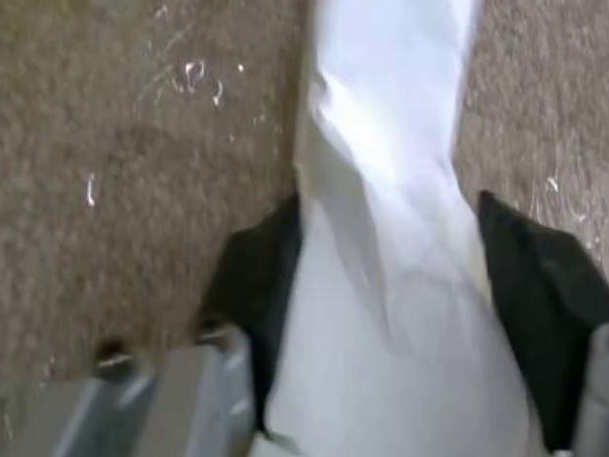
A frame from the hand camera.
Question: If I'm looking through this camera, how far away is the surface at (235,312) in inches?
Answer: 3.5 inches

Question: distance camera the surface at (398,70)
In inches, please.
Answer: 5.4 inches

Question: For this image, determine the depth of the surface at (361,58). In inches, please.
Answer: 5.5 inches

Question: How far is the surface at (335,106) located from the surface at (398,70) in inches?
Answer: 0.8 inches

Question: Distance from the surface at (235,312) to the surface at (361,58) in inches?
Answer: 3.0 inches

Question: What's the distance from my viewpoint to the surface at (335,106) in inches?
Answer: 5.3 inches

